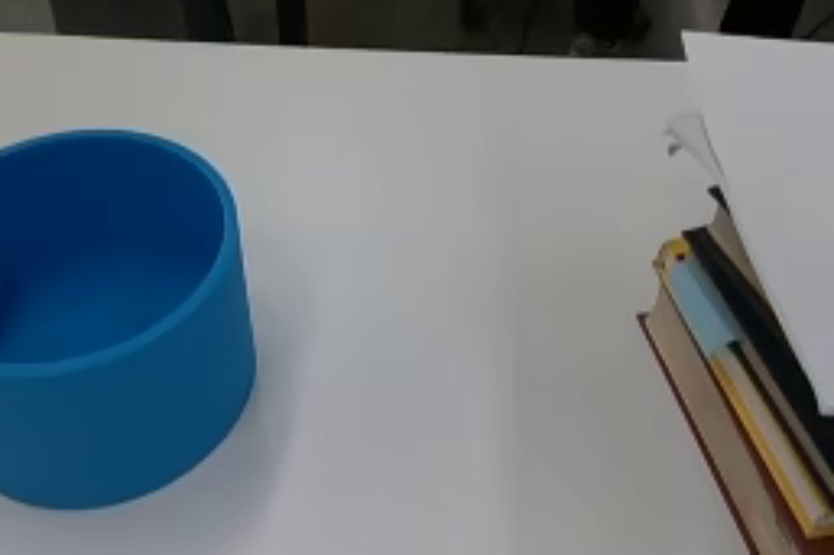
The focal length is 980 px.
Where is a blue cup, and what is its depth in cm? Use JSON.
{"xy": [63, 280], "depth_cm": 57.0}
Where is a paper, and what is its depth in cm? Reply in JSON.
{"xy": [764, 92], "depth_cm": 46.9}
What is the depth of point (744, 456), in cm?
45.5
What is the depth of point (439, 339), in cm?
54.6
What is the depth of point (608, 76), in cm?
71.7
